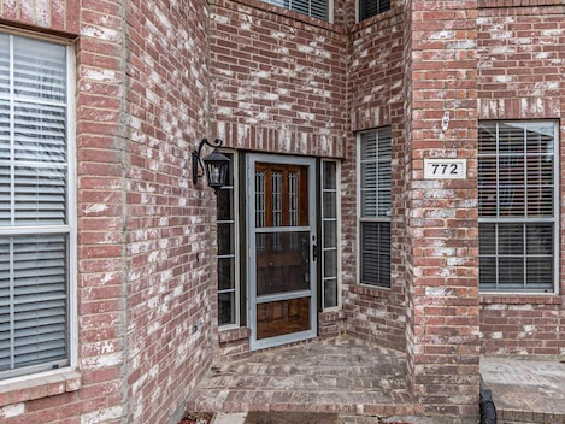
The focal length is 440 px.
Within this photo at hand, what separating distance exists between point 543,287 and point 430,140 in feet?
8.32

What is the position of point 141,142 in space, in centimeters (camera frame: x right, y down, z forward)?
(-92, -45, 293)

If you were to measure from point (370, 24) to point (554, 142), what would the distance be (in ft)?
8.20

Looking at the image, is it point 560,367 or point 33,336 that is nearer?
point 33,336

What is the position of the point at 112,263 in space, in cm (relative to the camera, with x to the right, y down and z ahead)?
(-101, 30, 270)

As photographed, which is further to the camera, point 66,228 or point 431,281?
point 431,281

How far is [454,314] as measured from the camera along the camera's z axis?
337 centimetres

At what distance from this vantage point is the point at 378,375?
4070 millimetres

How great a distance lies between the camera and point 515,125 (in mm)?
4617

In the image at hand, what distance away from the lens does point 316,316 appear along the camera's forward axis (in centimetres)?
526

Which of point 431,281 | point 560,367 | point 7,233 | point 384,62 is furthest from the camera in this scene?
point 384,62

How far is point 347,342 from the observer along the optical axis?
5.15 meters

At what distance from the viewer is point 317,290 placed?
5.28 m

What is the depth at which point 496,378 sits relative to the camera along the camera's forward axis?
3960 mm

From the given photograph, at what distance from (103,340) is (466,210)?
2.70 metres

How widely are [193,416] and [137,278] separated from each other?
1.45 meters

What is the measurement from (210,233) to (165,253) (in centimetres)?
115

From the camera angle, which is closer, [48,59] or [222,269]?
[48,59]

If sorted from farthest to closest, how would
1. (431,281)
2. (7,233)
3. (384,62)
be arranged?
(384,62) > (431,281) > (7,233)

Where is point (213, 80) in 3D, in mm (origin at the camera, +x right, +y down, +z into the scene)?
(-700, -1357, 4535)

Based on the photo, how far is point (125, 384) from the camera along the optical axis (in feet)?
8.98

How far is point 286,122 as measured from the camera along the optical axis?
495 centimetres

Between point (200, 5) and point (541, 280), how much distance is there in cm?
457
